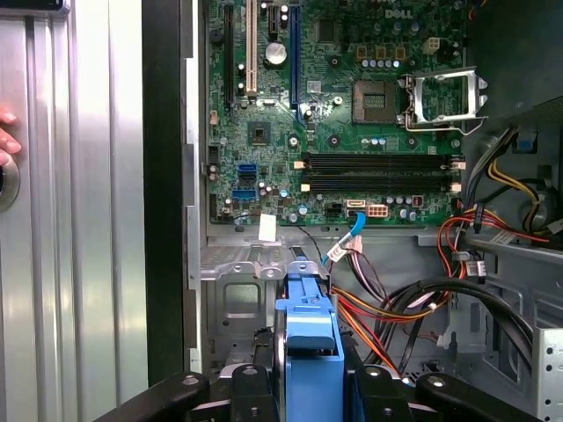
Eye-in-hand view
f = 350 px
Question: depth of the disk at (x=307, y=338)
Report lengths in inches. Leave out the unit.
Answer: 4.8

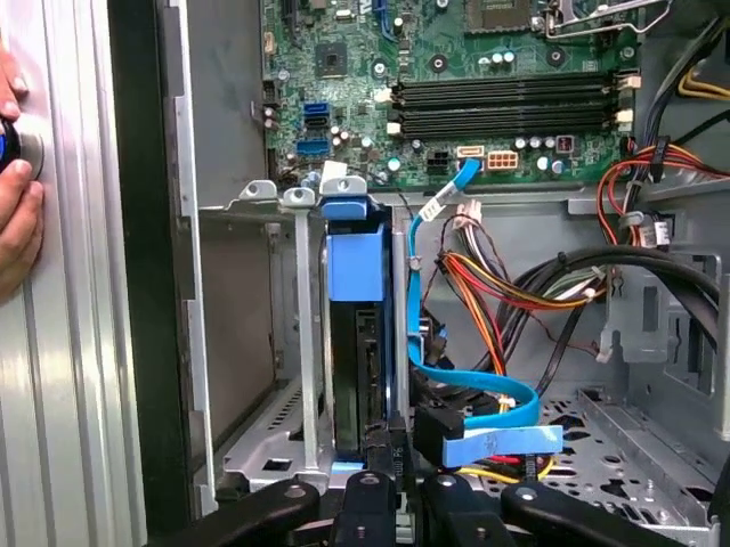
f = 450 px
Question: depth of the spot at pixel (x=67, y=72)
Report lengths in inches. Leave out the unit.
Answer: 13.6

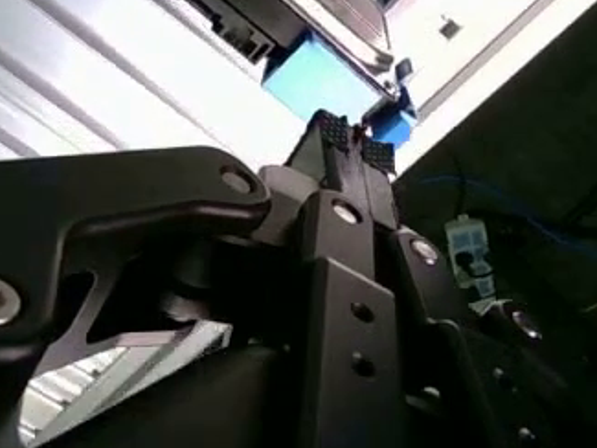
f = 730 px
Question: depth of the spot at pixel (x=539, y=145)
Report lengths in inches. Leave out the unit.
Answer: 50.5

